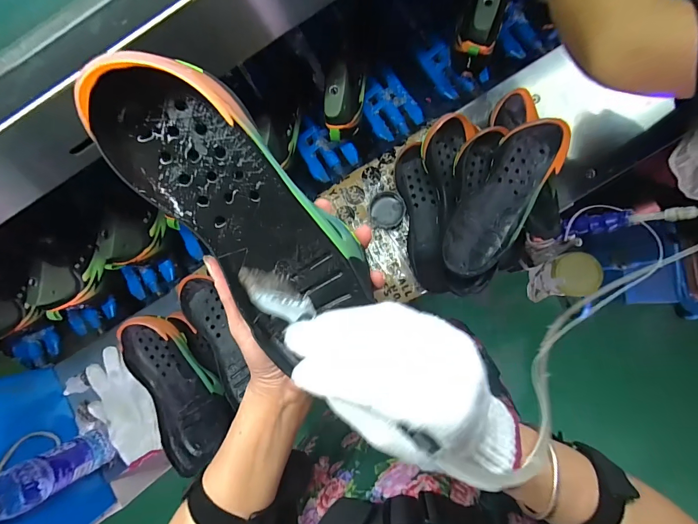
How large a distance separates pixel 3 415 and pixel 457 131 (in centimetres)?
82.9

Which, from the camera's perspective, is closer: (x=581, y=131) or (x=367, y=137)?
(x=581, y=131)

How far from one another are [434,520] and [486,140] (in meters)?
0.48

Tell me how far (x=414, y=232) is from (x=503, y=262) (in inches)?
5.65

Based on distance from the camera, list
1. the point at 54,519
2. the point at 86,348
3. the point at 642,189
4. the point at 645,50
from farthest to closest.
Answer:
the point at 642,189 > the point at 86,348 > the point at 54,519 > the point at 645,50

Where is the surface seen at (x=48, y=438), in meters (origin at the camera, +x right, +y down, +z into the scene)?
(-0.489, 0.286, 0.568)

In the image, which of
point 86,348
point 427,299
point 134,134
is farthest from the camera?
point 427,299

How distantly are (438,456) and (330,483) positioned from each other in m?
0.23

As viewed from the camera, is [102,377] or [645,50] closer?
[645,50]

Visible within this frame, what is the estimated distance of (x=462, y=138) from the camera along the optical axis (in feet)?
1.77

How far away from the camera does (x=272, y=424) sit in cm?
28.7

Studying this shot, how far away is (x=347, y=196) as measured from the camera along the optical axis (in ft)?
2.02

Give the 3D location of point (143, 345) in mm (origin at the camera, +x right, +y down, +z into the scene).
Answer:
(-329, 133, 560)

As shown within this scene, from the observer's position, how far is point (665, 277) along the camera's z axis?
84.7 centimetres

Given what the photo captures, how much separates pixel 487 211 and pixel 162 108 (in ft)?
1.34

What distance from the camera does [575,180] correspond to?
58.4 centimetres

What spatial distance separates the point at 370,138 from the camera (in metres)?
0.76

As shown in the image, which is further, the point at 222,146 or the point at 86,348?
the point at 86,348

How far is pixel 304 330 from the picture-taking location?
0.22m

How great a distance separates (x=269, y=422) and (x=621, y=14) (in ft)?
1.75

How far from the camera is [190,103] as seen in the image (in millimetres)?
209

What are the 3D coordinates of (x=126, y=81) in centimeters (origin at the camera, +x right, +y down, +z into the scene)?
(-12.5, -10.1, 19.6)

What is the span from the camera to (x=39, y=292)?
0.57 metres
